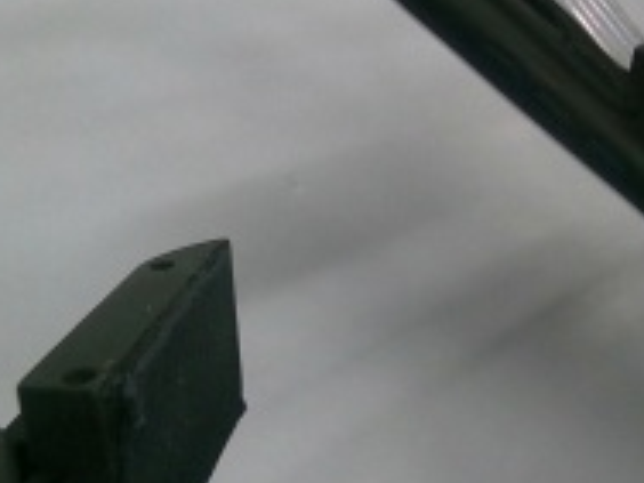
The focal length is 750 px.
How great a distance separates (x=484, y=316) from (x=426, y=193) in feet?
0.168

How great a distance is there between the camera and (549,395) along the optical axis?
0.256m

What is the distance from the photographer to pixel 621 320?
28.9cm

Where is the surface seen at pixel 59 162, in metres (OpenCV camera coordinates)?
(-0.073, -0.022, 0.223)

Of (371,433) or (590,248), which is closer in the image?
(371,433)

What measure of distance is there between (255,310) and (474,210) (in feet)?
0.338

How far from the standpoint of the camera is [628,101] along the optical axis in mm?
144

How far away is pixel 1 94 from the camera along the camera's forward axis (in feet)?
0.742

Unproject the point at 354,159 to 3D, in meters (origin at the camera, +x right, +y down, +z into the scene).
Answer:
(0.013, -0.029, 0.271)

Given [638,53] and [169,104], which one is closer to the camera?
[638,53]

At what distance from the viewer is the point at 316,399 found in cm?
21.9

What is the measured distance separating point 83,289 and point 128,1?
0.108m

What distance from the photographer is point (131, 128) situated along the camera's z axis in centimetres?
23.8

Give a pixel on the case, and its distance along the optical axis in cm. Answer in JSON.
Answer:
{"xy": [518, 22], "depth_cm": 13.9}

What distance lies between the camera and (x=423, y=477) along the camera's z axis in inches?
8.68

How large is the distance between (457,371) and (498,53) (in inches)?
5.17

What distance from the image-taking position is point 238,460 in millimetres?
201

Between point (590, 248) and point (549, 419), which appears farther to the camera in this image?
point (590, 248)
